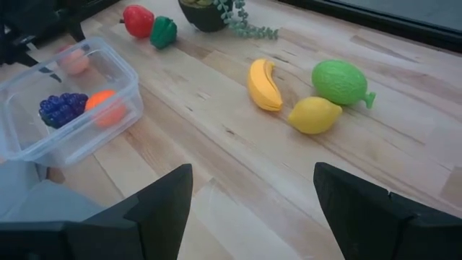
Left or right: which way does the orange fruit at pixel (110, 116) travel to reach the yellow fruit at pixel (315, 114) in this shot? right
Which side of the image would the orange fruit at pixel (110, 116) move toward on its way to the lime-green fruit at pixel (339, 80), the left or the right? right
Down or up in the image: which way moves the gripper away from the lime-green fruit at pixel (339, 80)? down
